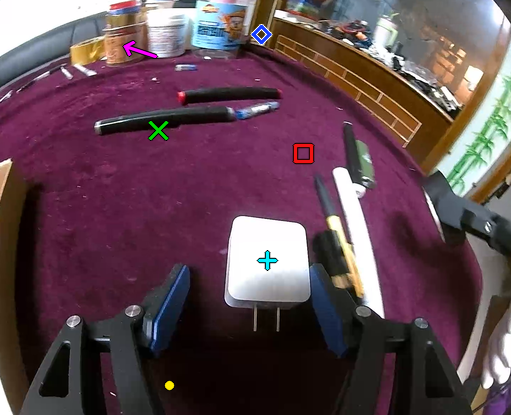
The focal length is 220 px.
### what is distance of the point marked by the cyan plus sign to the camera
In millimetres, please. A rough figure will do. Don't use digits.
one hundred thirteen millimetres

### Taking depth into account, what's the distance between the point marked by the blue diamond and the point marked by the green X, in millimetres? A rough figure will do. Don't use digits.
one thousand four hundred ninety-six millimetres

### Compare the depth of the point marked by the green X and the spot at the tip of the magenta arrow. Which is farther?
the spot at the tip of the magenta arrow

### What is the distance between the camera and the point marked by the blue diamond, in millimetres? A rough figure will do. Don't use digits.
one thousand one hundred fifty-three millimetres

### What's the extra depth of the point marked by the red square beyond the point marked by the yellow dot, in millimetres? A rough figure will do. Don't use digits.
one hundred thirty-seven millimetres

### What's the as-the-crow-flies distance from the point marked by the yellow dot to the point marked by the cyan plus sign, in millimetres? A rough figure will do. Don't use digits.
ninety millimetres

